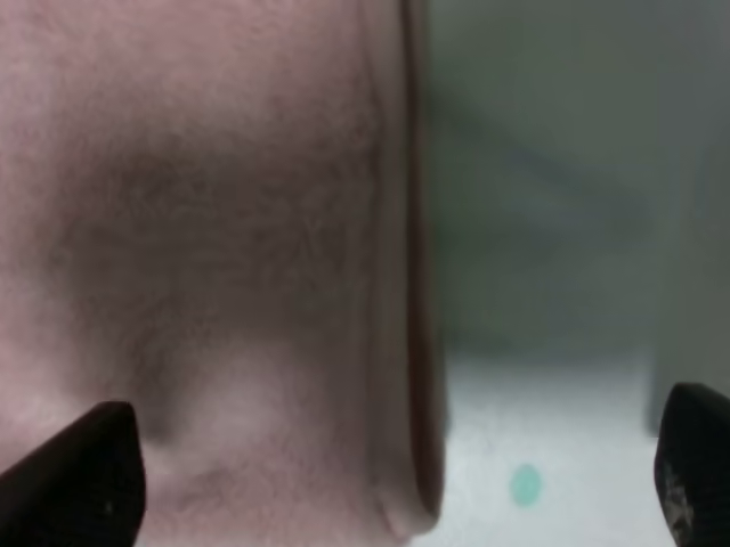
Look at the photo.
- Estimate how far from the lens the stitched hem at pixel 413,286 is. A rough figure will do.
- About 131 mm
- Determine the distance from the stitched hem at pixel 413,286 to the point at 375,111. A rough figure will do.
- About 33 mm
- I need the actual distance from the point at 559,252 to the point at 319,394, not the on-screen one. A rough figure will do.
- About 54 mm
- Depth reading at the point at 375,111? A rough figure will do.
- About 122 mm
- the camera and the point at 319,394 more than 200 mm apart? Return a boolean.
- False
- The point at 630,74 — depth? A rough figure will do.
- About 115 mm
